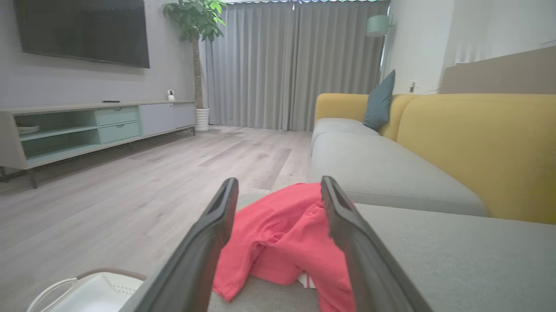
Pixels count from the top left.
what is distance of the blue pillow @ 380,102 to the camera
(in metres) The camera is 1.818 m from the blue pillow @ 380,102.
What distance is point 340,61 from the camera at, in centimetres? I'd say 344.9 cm.
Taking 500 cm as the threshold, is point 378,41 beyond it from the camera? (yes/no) no
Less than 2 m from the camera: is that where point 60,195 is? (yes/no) yes
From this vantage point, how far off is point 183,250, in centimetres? It's roughly 6.5 cm from the lens.
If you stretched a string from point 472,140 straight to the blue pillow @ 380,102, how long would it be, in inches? Approximately 44.1 in.
